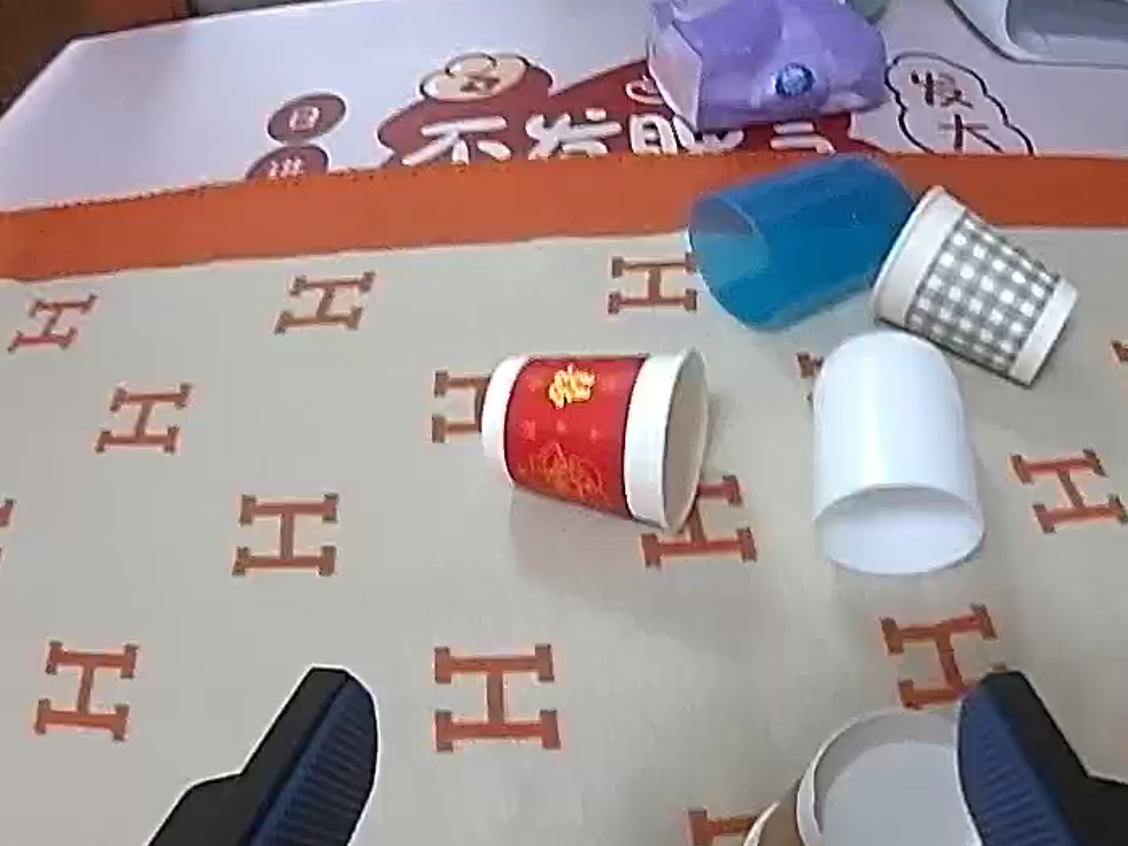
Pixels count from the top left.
1. Would swinging the camera left bring the purple tissue pack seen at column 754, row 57 closer to the middle of the image?
no
2. If a flash went off at the camera, which object would its light reach last, the purple tissue pack or the white cup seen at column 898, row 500?
the purple tissue pack
3. If each object's y is its pixel distance from the top edge of the image, which is farther from zero, the purple tissue pack or the white cup?
the white cup
